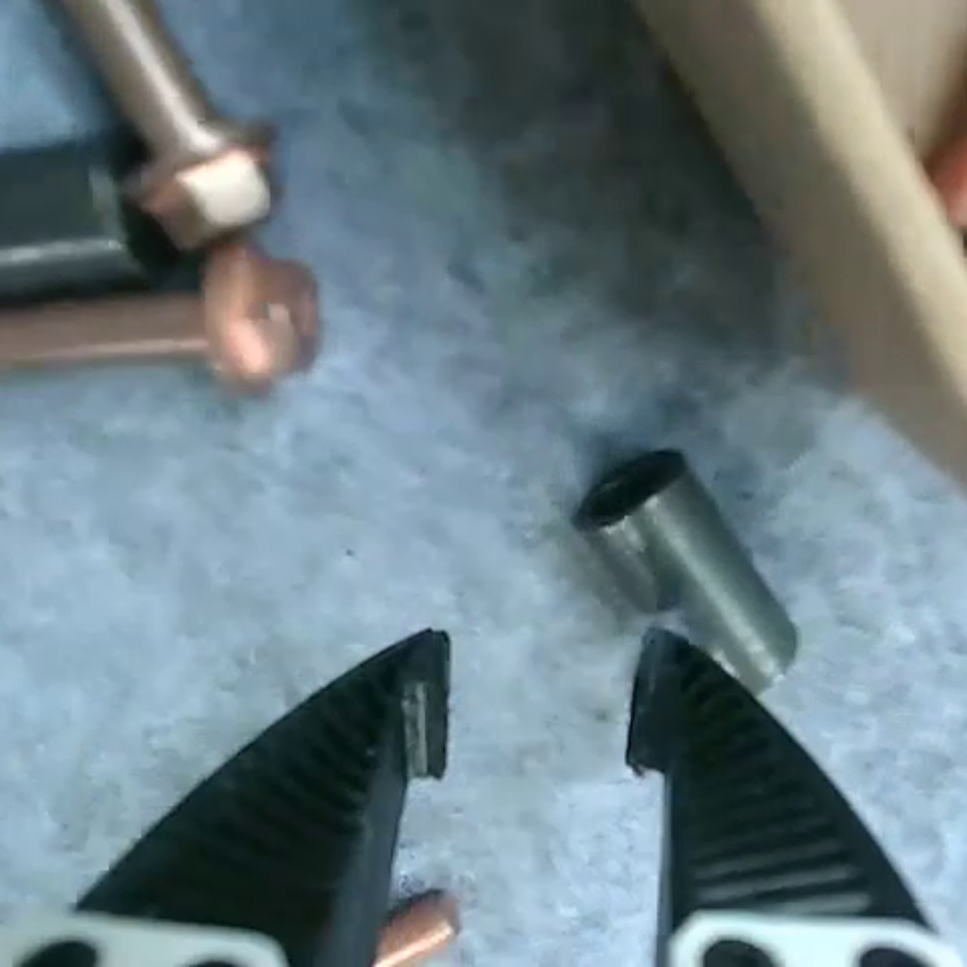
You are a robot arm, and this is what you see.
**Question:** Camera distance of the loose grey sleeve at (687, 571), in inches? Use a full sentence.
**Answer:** In this image, the depth of the loose grey sleeve at (687, 571) is roughly 4.8 in.

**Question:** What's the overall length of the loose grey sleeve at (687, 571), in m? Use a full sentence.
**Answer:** End to end, the loose grey sleeve at (687, 571) spans about 0.038 m.

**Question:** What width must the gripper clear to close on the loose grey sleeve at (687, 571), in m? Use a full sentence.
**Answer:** The loose grey sleeve at (687, 571) has a width of 0.017 m.

